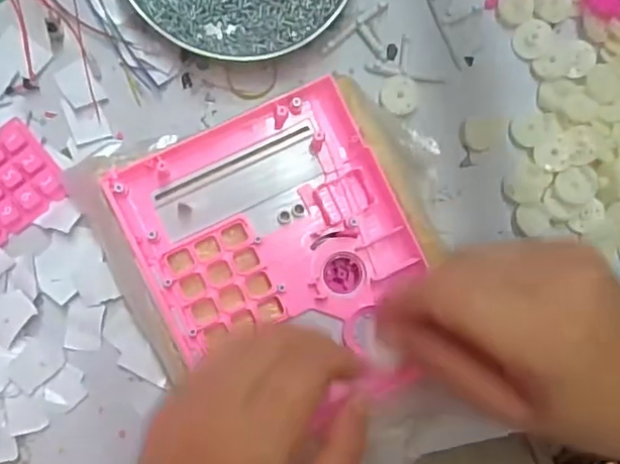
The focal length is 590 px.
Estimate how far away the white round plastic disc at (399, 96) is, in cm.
35.1
